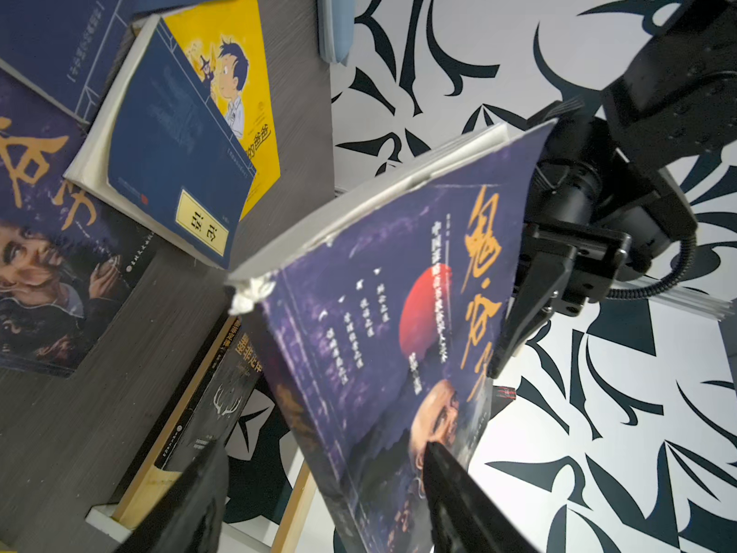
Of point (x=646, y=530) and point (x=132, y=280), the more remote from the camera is point (x=646, y=530).
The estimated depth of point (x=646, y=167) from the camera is 0.238 m.
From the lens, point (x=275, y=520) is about 0.533 m away.
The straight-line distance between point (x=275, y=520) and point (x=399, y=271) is 0.621 m.
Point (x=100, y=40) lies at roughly 0.174 m from the camera.
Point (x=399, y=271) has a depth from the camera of 0.102 m.
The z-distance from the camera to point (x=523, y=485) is 0.600 m.
